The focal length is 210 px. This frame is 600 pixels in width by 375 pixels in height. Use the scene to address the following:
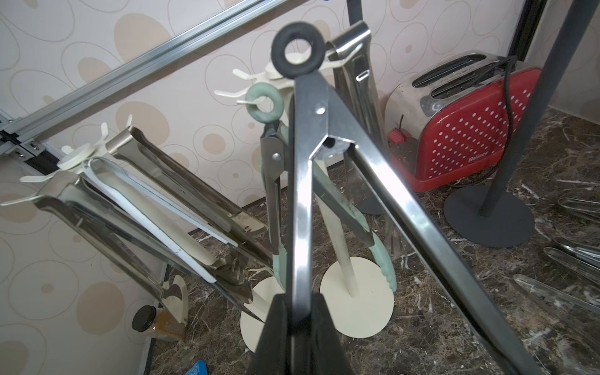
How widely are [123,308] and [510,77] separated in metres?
0.948

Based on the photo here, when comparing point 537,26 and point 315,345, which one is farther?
point 537,26

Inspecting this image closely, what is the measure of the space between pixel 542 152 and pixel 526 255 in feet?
0.856

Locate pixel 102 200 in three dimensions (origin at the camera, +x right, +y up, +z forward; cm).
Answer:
(-15.4, -1.0, 16.5)

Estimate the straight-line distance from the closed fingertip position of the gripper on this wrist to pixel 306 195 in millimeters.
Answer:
50

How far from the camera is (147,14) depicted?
37.9 cm

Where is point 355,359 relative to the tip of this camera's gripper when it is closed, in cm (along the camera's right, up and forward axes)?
(9.6, -21.9, 25.5)

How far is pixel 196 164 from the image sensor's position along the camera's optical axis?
1.924 feet

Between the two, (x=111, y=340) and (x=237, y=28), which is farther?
(x=111, y=340)

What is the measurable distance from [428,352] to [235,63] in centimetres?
61.8

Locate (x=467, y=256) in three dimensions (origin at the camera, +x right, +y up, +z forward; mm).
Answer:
(316, -121, 388)

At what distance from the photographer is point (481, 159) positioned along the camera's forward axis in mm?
463

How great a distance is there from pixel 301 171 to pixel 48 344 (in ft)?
1.975

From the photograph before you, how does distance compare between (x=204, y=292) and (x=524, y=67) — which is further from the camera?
(x=204, y=292)

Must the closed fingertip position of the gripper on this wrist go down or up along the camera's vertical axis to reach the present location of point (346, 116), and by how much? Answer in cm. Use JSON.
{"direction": "up", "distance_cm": 7.6}

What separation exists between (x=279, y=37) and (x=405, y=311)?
43.2cm

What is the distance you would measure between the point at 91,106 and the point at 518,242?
86.9 centimetres

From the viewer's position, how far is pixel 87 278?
474 mm

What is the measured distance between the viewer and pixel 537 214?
1.294 ft

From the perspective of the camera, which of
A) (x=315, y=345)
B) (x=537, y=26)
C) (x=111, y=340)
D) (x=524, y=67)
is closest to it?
(x=315, y=345)

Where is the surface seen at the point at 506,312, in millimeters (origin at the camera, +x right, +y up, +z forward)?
(325, -182, 325)

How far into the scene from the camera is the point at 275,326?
73 millimetres

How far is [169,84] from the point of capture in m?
0.454

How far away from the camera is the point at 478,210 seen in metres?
0.429

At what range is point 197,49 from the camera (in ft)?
1.411

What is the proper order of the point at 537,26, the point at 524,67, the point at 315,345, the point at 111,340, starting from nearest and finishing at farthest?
the point at 315,345
the point at 524,67
the point at 111,340
the point at 537,26

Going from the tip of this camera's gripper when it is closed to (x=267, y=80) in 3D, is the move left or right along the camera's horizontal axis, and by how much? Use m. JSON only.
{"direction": "left", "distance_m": 0.020}
